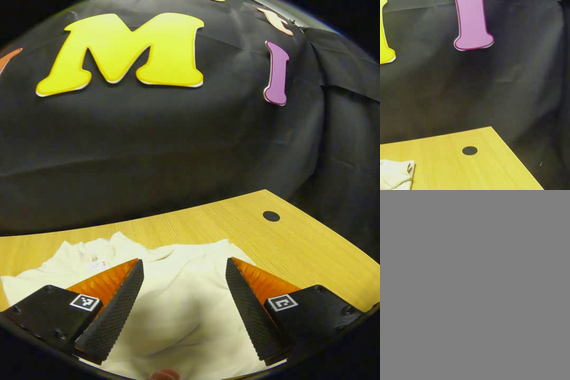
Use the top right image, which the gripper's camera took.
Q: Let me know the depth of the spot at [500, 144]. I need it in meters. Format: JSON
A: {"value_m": 0.681}
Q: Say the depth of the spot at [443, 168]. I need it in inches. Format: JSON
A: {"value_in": 21.4}
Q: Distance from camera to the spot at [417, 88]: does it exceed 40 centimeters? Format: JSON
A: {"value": true}
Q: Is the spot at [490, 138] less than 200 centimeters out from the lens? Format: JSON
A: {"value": true}
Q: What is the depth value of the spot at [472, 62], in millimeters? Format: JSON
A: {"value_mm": 712}
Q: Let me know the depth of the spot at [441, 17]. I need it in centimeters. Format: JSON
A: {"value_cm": 62.5}
